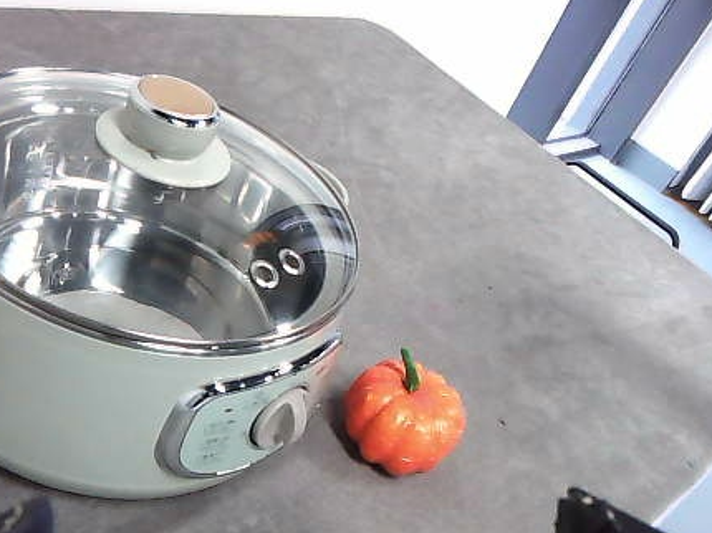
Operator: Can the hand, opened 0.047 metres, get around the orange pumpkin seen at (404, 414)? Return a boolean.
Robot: False
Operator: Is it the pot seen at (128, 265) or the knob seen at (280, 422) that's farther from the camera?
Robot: The pot.
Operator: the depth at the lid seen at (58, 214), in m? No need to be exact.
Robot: Approx. 0.47 metres.
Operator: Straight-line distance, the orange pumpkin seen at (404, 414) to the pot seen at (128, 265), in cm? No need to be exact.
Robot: Approx. 22 centimetres.
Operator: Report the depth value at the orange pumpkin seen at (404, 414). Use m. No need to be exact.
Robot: Approx. 0.49 metres.
